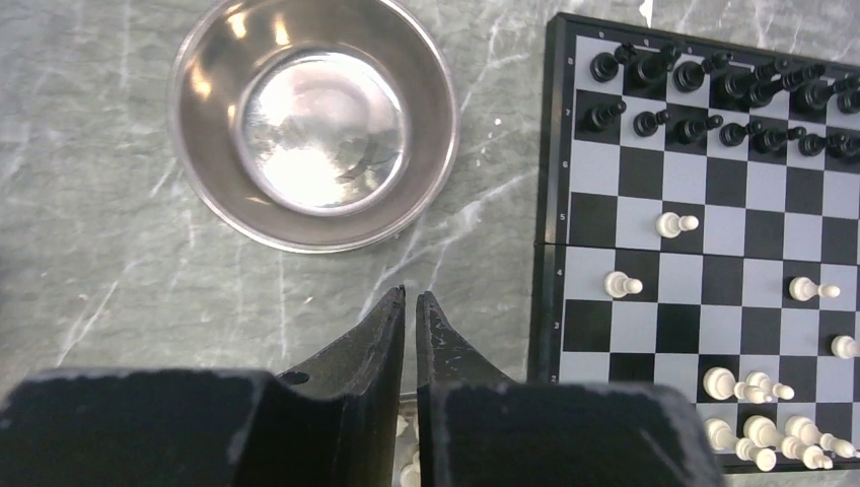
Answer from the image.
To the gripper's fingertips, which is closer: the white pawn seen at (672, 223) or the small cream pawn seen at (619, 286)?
The small cream pawn.
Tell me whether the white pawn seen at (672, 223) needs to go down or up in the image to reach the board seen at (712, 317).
Down.
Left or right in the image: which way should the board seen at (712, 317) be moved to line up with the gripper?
Left.
